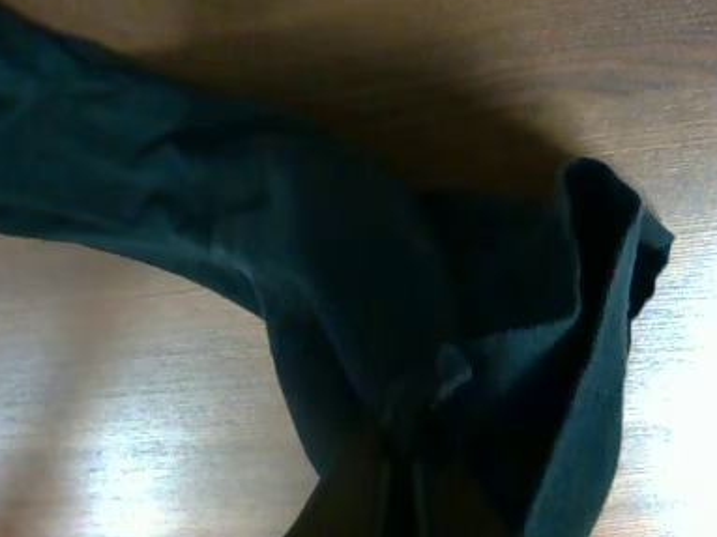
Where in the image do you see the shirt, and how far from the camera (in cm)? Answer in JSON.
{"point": [236, 203], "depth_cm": 33.2}

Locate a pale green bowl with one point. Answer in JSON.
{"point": null}

